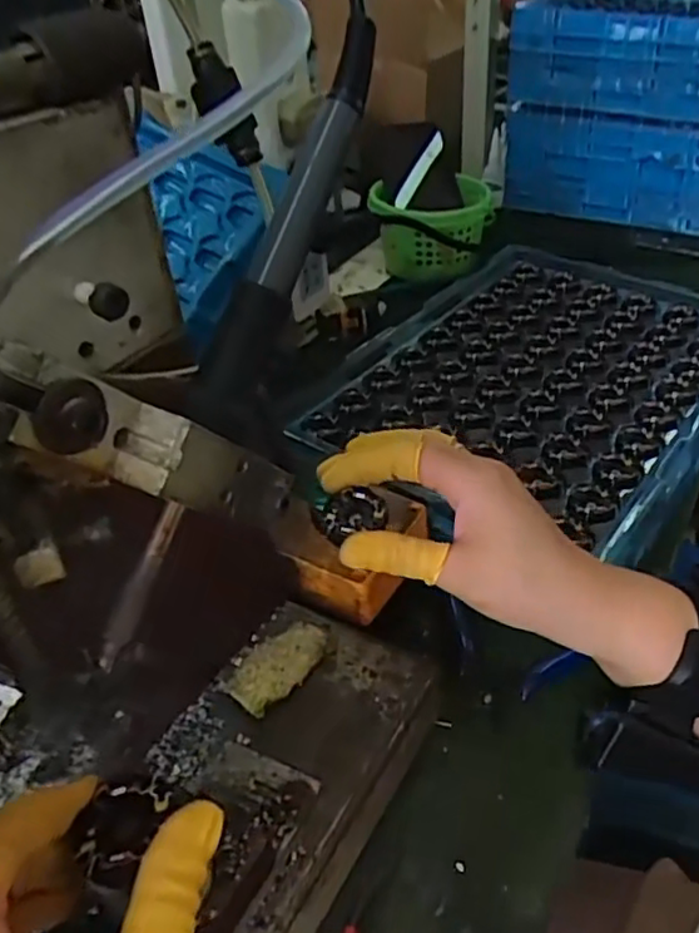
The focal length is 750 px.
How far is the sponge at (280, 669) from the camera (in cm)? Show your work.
Opposite edges: (314, 623), (241, 706)
True size ≈ 5.3 cm
Apparent size = √((314 - 241)² + (706 - 623)²) = 111 px
Depth = focal length · true size / apparent size = 750 · 5.3 / 111 = 35.8 cm
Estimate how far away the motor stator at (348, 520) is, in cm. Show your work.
Opposite edges: (314, 527), (386, 500)
True size ≈ 3.7 cm
Apparent size = √((386 - 314)² + (527 - 500)²) = 77 px
Depth = focal length · true size / apparent size = 750 · 3.7 / 77 = 36.0 cm
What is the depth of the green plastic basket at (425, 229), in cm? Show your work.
Opposite edges: (367, 203), (494, 203)
True size ≈ 13.3 cm
Apparent size = 494 - 367 = 127 px
Depth = focal length · true size / apparent size = 750 · 13.3 / 127 = 78.5 cm
